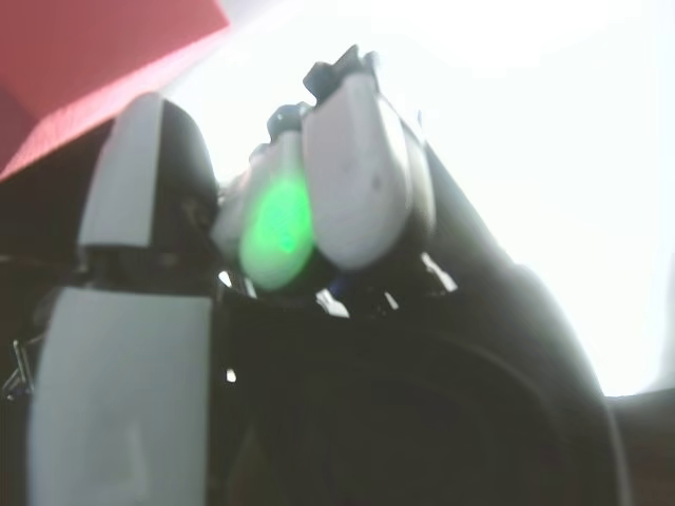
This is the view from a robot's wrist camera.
Q1. Find the depth of pixel column 83, row 61. Use centimeters.
A1. Close to 10.6 cm.

